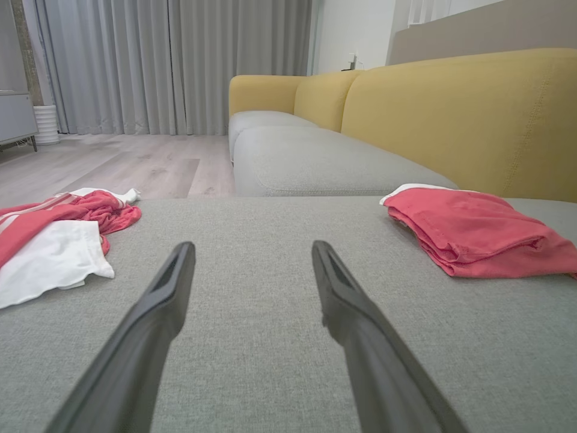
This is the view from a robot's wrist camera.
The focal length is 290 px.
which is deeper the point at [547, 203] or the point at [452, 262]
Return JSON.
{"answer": "point at [547, 203]"}
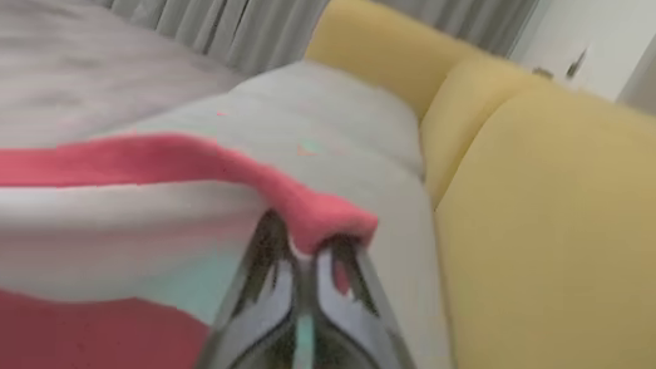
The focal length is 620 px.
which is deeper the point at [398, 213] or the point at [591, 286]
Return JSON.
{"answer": "point at [398, 213]"}
